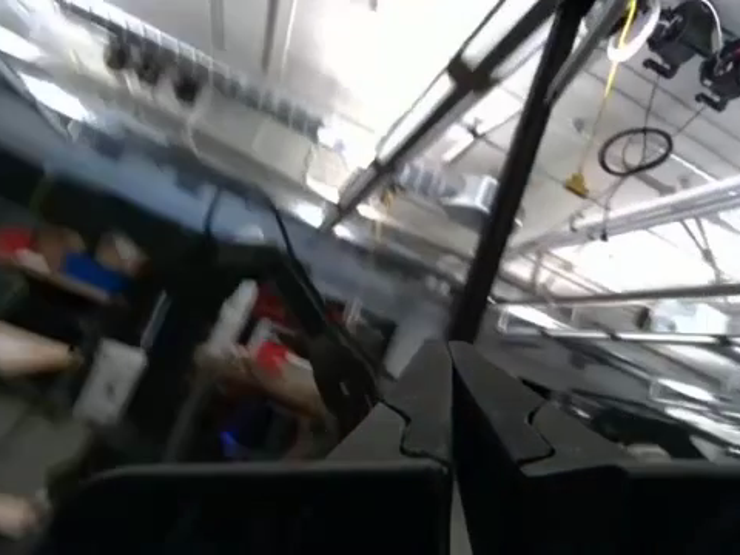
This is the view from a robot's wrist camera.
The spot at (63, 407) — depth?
386.6 cm.

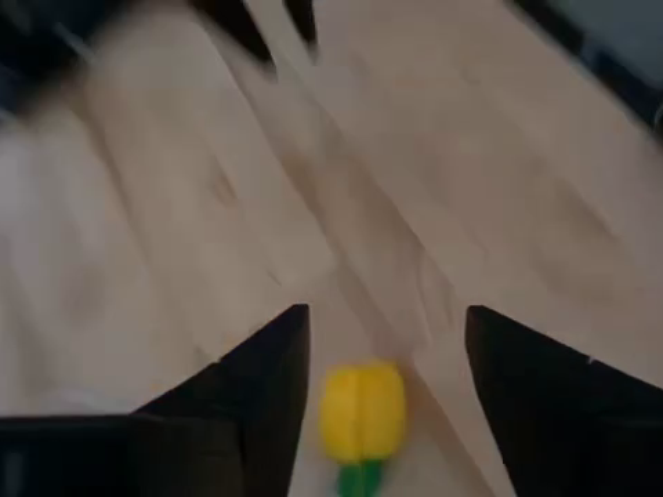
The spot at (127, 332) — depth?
35.3 cm.

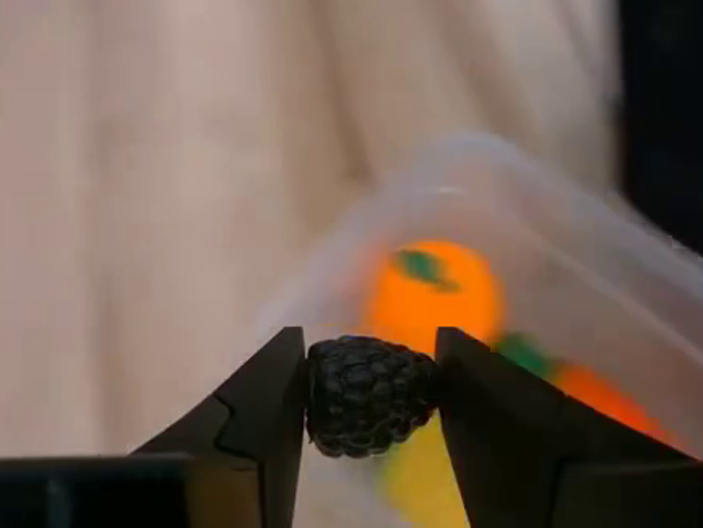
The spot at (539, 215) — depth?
27.7 cm.

